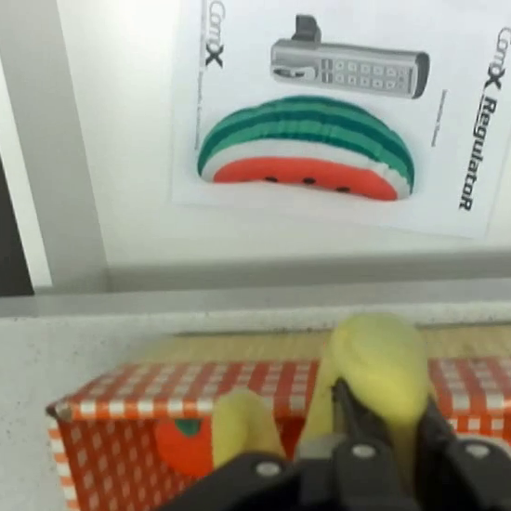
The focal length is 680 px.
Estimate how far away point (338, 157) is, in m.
0.396
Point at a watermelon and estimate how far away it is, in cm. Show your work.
Location: (305, 140)
Edges: (208, 133), (410, 154)
Size in pixels = sqrt((410 - 208)^2 + (154 - 133)^2) = 203 px
Actual size ≈ 12.3 cm
Distance from the camera = focal length * actual size / size in pixels = 680 * 12.3 / 203 = 41.2 cm
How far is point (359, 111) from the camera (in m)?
0.413
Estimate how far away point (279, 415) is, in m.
0.232
